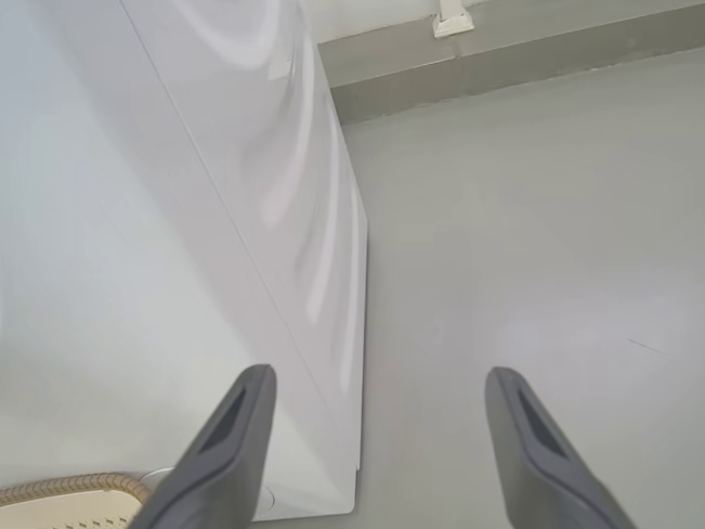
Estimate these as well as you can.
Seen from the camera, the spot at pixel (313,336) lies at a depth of 0.41 m.
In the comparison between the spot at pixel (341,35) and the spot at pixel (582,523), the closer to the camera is the spot at pixel (582,523).
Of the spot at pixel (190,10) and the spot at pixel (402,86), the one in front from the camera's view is the spot at pixel (190,10).
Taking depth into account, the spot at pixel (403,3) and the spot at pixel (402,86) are 0.22 m apart.
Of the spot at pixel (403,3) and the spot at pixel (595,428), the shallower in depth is the spot at pixel (595,428).
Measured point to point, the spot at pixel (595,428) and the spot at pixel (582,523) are 0.45 m apart.
